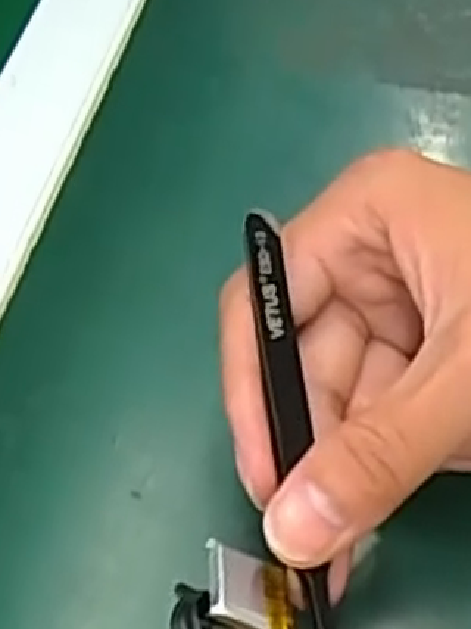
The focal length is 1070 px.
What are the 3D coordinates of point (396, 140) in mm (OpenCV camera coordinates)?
(58, -62, 382)

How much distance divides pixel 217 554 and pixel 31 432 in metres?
0.09

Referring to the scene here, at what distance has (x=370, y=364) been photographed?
0.943ft

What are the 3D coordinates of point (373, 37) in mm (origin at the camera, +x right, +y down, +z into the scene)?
(53, -106, 402)

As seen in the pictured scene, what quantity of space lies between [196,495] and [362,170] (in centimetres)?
10.5

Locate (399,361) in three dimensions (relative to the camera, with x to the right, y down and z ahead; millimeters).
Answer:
(43, 12, 288)

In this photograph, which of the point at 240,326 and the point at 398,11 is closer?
the point at 240,326

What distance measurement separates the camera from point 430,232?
0.863 feet

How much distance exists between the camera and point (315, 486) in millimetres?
246

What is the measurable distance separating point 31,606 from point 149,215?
13.3 centimetres

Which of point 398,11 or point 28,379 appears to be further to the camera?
point 398,11

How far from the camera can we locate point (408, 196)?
26.8 centimetres

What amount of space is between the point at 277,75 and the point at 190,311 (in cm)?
10.4

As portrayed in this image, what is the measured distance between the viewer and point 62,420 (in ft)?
1.05

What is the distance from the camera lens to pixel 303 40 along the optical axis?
401 mm

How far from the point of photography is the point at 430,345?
0.831 feet

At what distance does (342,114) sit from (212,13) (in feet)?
0.22

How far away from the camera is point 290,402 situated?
26.2 centimetres

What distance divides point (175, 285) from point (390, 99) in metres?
0.11

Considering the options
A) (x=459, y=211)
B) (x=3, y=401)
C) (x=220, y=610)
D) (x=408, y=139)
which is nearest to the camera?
(x=220, y=610)

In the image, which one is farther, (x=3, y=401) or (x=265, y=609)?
(x=3, y=401)

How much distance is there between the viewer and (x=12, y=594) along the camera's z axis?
29.5 cm

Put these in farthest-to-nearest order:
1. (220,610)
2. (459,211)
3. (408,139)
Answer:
(408,139) → (459,211) → (220,610)
